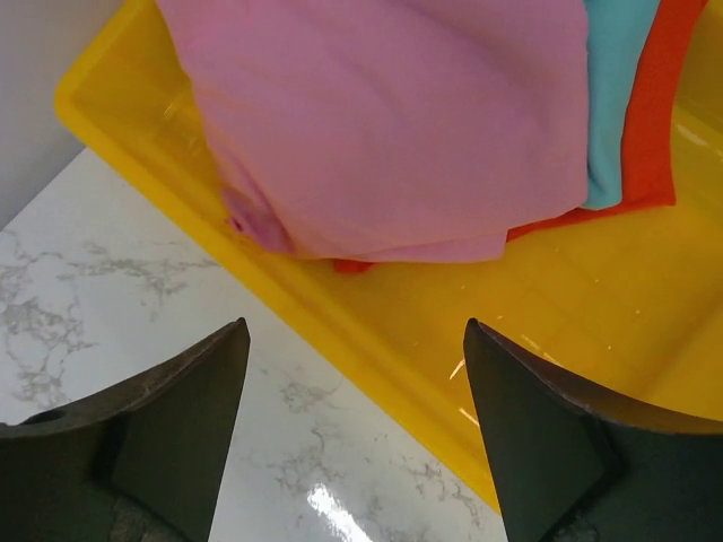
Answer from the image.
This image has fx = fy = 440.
> How far away does the spot at [418, 337] sit from the point where this was shot in inches?
approximately 10.2 inches
> Measure the spot at [349, 428] to the spot at [259, 408], straight line. [inches]
approximately 2.2 inches
> Depth of the spot at [259, 408] from the viewer in inches?
approximately 10.6 inches
> What is the distance between the camera and the spot at [461, 67] in inches?
approximately 8.2 inches
> What distance is the spot at [682, 419] from the camera at in inches?
approximately 2.9 inches
> Along the viewing direction, how far away is the spot at [154, 452] in inches?
approximately 3.3 inches
> Tell me the distance from the camera to the spot at [349, 428]. [inches]
approximately 10.3 inches
> How far are the spot at [536, 188] and the spot at [682, 419] from each other in inches?
approximately 6.6 inches
